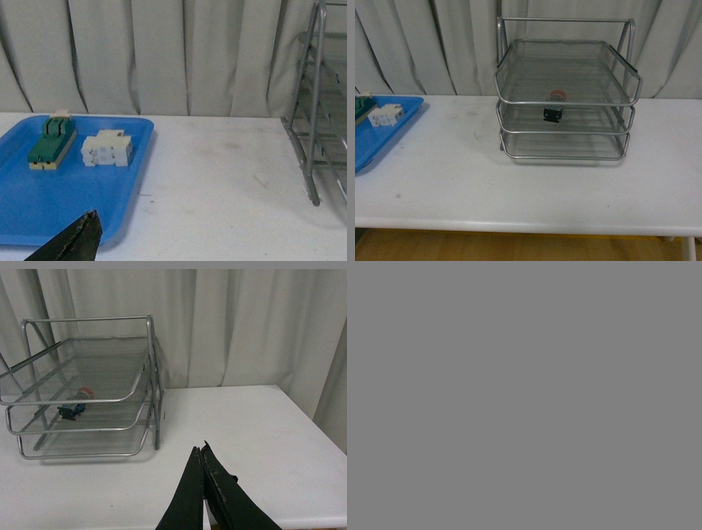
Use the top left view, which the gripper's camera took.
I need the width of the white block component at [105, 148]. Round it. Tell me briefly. I'd put it at 8 centimeters.
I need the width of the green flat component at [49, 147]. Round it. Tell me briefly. I'd put it at 5 centimeters.
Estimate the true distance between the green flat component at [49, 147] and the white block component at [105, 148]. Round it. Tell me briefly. Somewhere around 10 centimeters.
